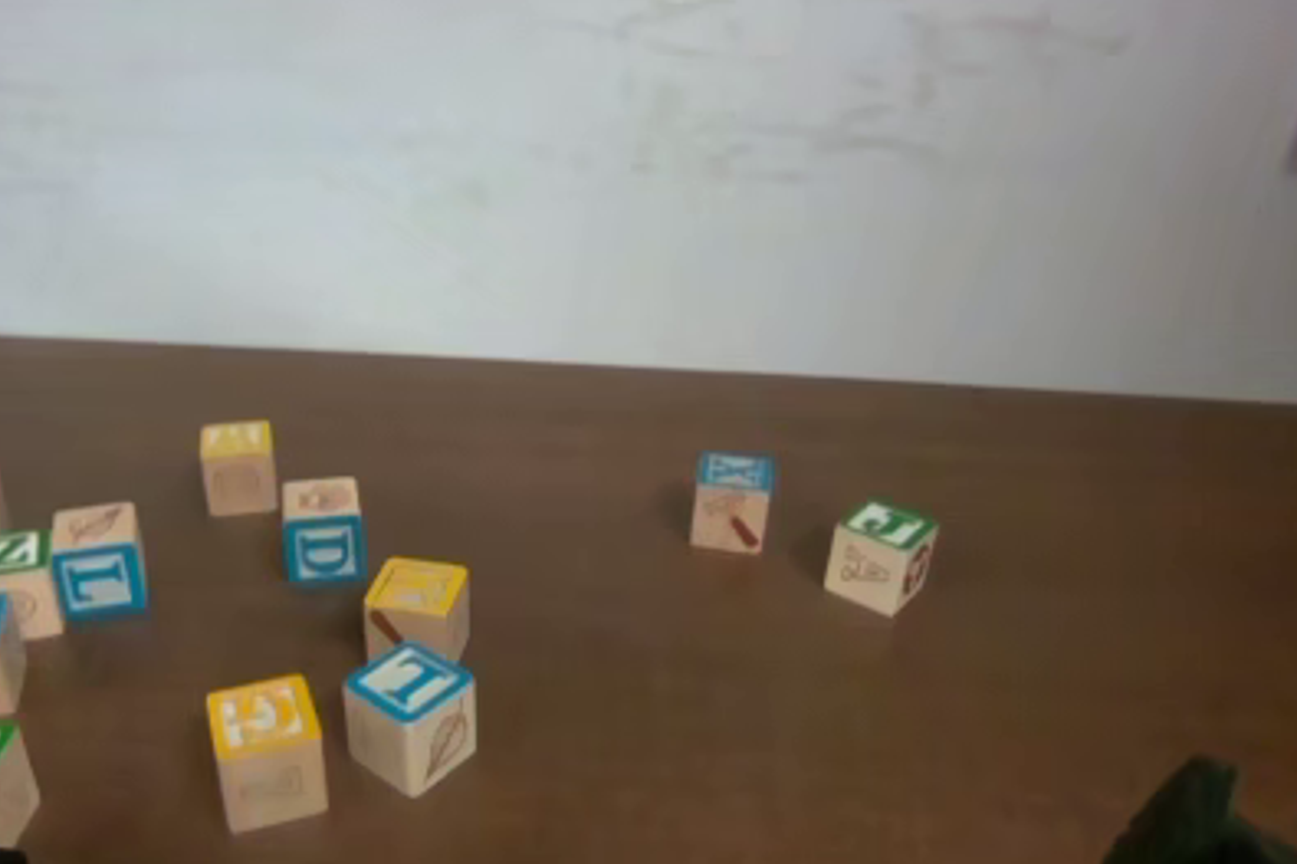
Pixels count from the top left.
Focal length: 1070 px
Wider than 0.061 m? I mean the wooden block located at (x=267, y=724). no
